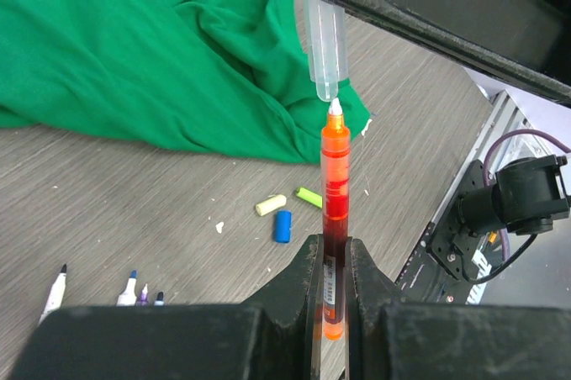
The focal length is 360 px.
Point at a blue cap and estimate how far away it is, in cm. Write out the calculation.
Pixel: (282, 219)
Endpoints: (282, 242), (283, 210)
Apparent size = sqrt((283 - 282)**2 + (242 - 210)**2) = 32 px
Real size ~ 3.2 cm
Depth = focal length * real size / apparent size = 360 * 3.2 / 32 = 36.0 cm
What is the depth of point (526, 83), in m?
0.10
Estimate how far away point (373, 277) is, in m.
0.10
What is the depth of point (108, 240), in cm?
29.1
